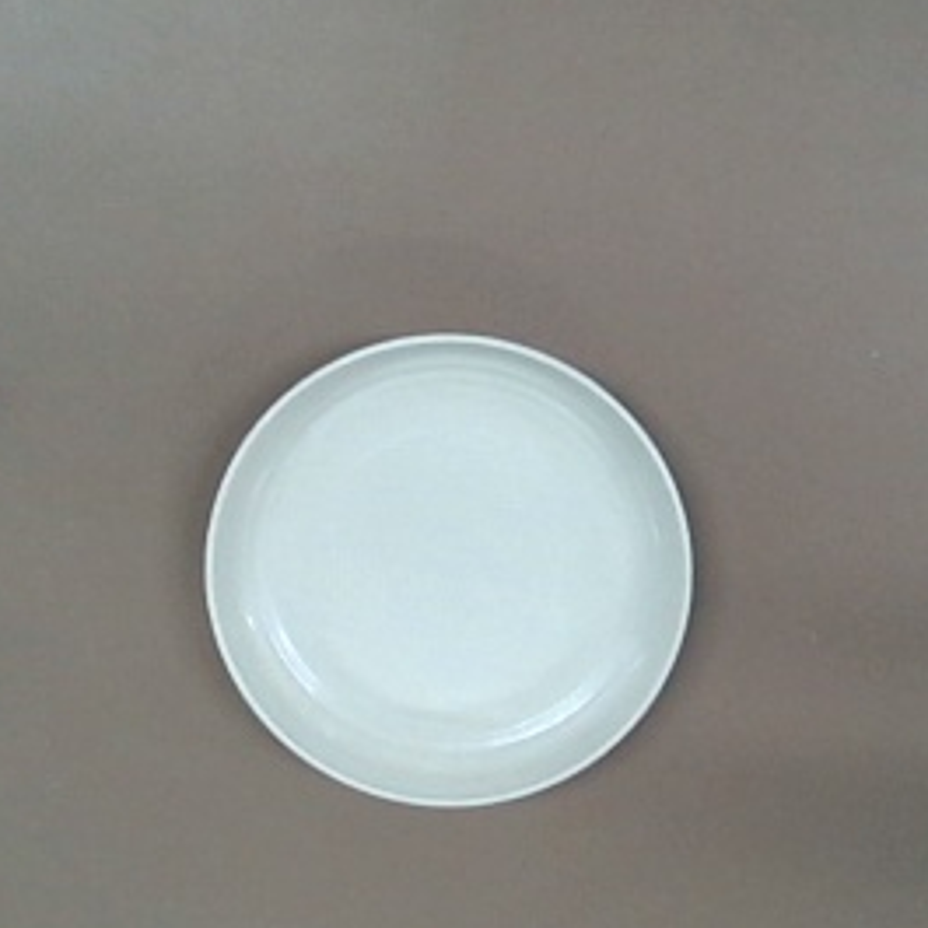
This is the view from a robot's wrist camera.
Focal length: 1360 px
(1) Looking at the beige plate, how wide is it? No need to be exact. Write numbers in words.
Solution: Twenty centimetres
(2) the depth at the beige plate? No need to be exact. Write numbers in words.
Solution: Fifty-seven centimetres
